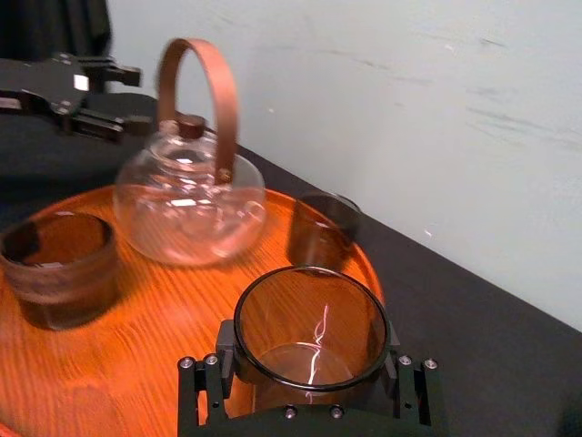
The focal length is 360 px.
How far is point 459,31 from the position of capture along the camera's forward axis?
1.164ft

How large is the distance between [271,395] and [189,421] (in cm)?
3.4

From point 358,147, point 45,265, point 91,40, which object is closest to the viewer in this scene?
point 45,265

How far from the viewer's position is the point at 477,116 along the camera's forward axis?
0.367 meters

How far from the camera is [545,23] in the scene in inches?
12.13

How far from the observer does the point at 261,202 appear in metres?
0.345

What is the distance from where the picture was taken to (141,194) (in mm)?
307

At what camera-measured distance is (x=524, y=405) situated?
268 millimetres

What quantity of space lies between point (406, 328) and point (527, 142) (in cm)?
21.5

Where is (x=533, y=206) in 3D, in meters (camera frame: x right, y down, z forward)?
(0.241, -0.018, 0.357)

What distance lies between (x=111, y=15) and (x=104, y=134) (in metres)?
0.720

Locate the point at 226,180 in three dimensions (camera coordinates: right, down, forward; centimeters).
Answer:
(-5.5, -3.6, 29.7)

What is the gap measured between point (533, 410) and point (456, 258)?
0.192 m

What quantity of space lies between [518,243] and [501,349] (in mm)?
123

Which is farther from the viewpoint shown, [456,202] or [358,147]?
[358,147]

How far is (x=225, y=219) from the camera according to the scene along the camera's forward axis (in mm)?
309

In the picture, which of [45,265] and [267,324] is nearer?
[267,324]

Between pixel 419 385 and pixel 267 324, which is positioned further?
pixel 267 324

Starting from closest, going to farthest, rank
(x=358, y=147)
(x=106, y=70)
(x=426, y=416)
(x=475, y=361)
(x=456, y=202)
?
(x=426, y=416)
(x=475, y=361)
(x=106, y=70)
(x=456, y=202)
(x=358, y=147)

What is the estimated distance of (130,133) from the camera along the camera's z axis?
0.335 metres

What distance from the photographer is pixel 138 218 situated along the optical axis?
308mm

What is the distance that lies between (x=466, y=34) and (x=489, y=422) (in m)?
0.345

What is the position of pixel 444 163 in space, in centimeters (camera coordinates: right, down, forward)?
(17.2, -6.9, 40.6)
